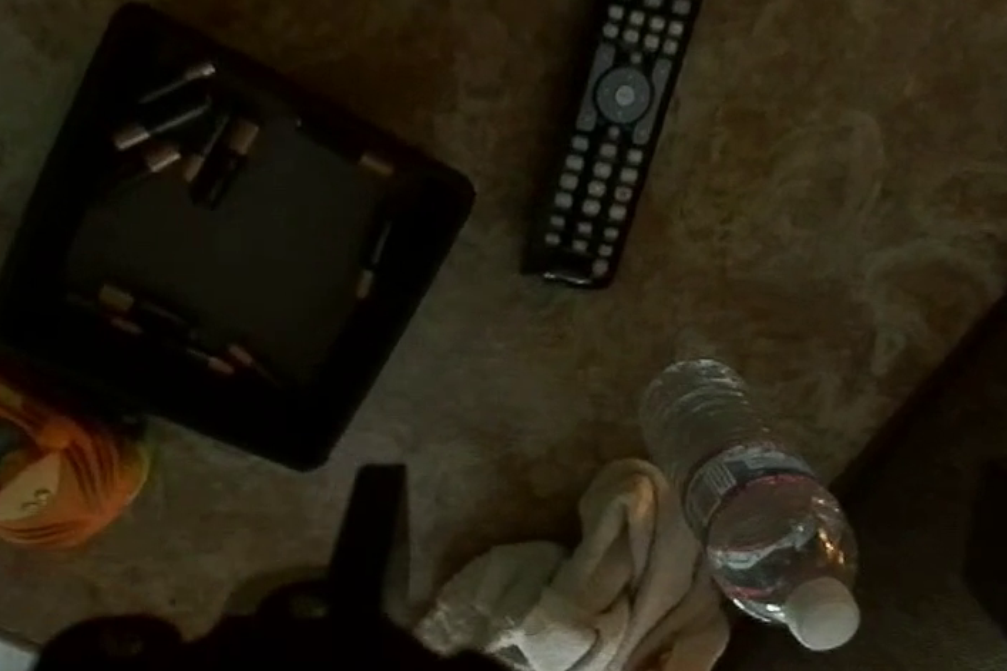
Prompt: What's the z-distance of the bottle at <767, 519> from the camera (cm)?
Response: 44.7 cm

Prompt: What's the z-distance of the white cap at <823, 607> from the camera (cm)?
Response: 41.3 cm

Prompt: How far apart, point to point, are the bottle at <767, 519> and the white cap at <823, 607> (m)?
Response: 0.047 m

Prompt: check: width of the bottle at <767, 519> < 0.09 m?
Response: yes

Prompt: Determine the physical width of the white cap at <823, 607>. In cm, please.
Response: 2.8 cm

